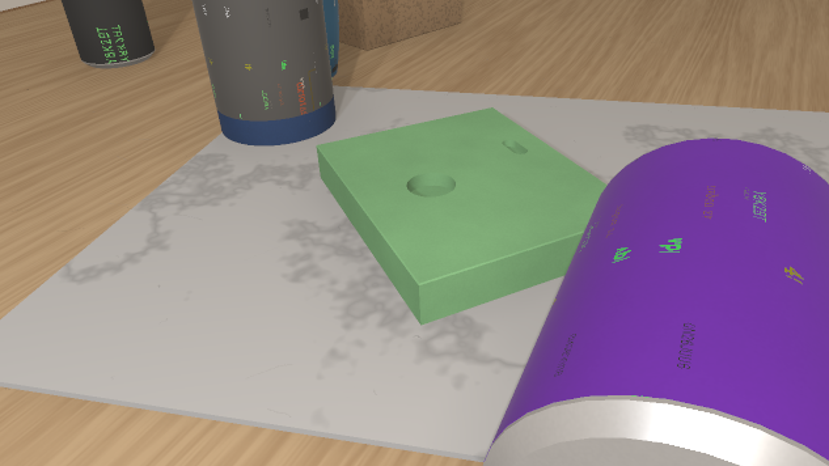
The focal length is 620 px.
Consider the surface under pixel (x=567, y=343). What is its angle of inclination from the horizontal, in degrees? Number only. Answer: 46
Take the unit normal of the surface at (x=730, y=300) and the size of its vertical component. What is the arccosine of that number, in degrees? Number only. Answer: 4
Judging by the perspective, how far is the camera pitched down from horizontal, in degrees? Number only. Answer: 34
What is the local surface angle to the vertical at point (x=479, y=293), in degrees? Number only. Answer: 0
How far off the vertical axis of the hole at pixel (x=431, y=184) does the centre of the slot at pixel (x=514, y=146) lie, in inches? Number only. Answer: 2
